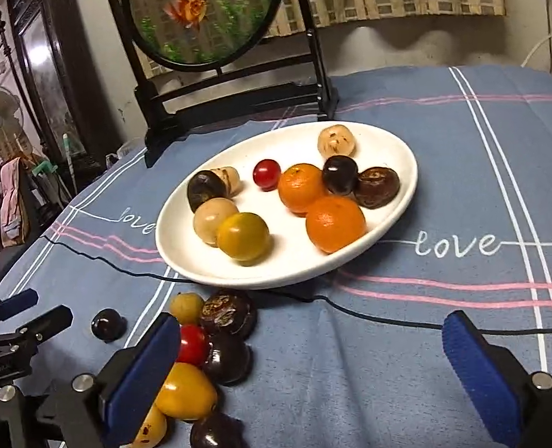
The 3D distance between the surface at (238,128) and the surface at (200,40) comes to 0.176m.
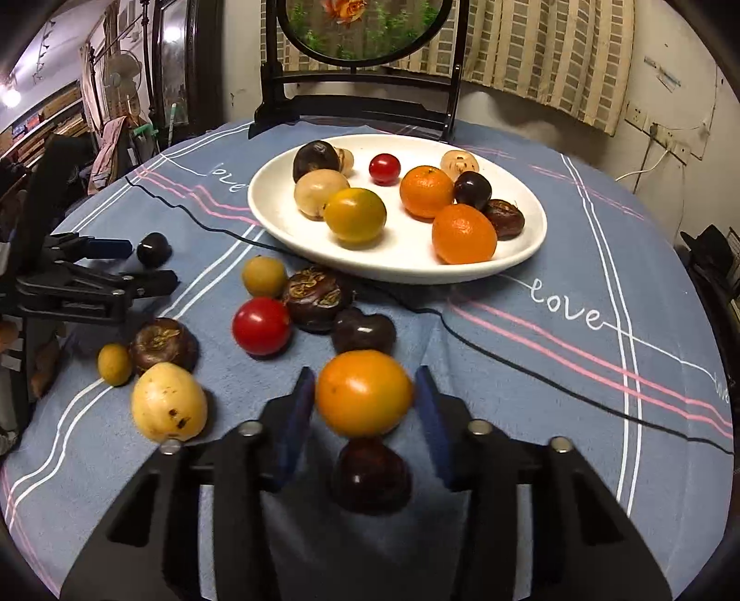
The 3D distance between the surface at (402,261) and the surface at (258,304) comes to 0.098m.
